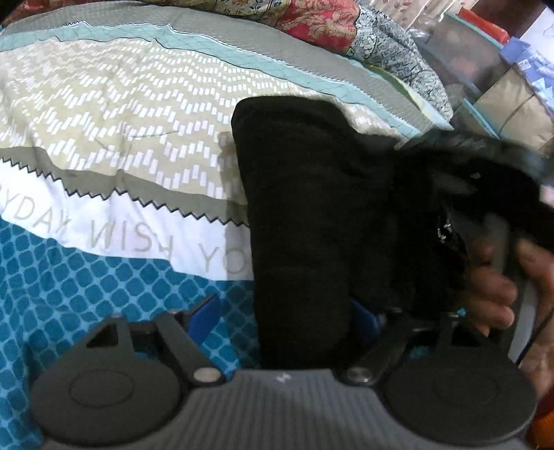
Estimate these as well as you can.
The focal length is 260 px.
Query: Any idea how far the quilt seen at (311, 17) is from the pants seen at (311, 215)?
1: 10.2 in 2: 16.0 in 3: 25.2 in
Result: 3
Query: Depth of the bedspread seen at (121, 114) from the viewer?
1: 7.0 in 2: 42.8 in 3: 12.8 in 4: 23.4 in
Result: 1
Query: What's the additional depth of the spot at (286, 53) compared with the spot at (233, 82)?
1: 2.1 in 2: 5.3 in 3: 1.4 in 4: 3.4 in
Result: 2
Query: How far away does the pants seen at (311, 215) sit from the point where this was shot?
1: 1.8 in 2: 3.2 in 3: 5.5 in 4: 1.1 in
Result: 3
